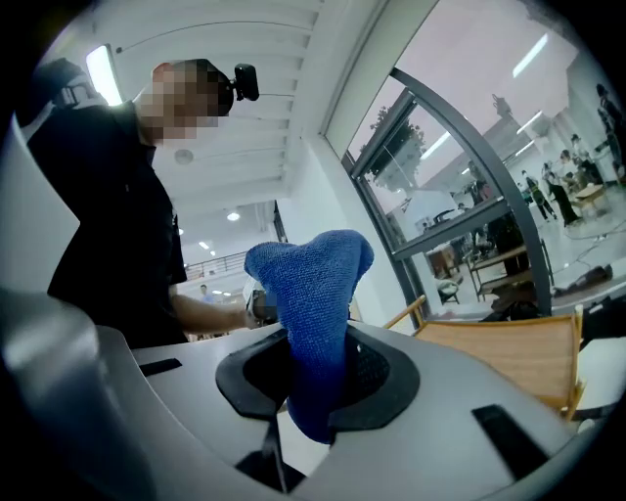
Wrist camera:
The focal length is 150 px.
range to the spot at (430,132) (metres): 0.64
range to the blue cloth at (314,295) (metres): 0.08
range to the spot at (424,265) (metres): 1.26
